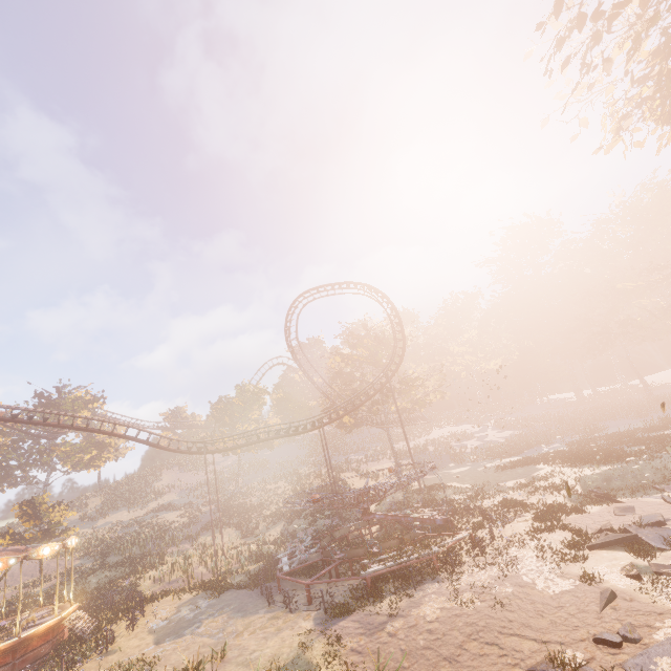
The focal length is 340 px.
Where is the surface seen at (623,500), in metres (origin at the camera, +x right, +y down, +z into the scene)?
(16.46, 9.44, 19.19)

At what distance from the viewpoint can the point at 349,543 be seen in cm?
2284

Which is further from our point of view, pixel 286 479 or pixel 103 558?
pixel 286 479

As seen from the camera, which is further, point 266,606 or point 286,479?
point 286,479

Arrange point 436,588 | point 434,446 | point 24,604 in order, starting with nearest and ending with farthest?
point 436,588 → point 24,604 → point 434,446

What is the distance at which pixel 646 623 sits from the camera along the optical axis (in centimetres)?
927

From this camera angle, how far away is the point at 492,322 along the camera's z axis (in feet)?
242

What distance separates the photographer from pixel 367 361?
42.8 metres

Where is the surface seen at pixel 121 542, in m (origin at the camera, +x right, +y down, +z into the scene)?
(-23.85, 23.03, 37.31)

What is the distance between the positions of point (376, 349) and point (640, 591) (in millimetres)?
32915

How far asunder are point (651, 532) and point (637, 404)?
162ft

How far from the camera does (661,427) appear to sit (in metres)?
32.7

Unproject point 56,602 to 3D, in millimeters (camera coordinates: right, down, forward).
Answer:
(-15433, 14738, 18531)

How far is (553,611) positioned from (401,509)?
1779 centimetres

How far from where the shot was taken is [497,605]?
37.0 feet

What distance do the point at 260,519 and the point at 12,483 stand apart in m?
35.6

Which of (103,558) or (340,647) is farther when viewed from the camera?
(103,558)

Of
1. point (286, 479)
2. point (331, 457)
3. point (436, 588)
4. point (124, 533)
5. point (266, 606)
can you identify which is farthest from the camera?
point (331, 457)

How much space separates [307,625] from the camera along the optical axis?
44.8 ft

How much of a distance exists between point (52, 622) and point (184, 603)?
641 cm

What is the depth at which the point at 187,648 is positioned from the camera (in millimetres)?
14039

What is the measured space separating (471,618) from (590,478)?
1681cm

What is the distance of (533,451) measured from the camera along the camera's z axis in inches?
1578
